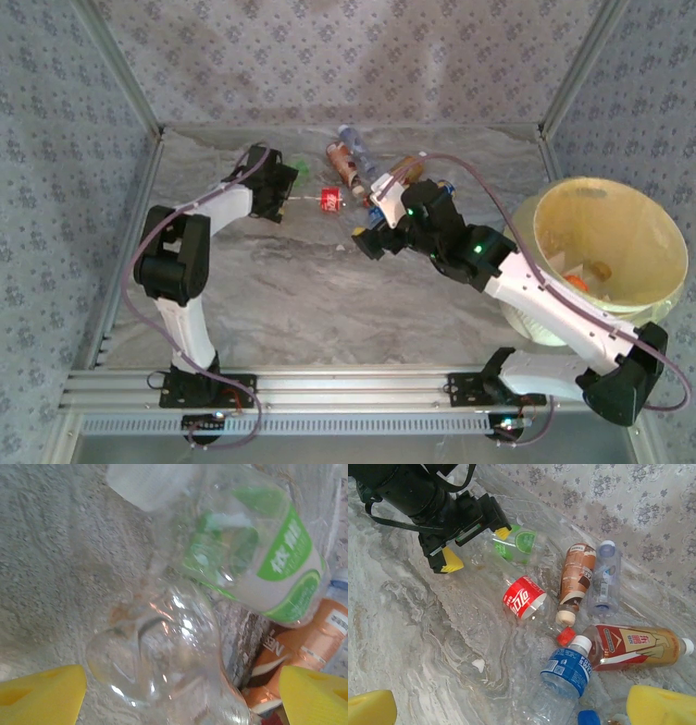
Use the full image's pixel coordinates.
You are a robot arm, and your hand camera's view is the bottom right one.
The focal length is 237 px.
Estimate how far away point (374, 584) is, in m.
0.41
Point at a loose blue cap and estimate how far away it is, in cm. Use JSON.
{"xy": [588, 723], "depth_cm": 30.9}
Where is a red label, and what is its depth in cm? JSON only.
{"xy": [523, 597], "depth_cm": 37.6}
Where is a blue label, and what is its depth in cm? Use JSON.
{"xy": [566, 673], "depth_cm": 31.4}
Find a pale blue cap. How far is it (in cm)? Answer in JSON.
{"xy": [607, 550], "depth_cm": 48.7}
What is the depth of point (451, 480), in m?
0.61
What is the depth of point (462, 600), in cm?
42.3
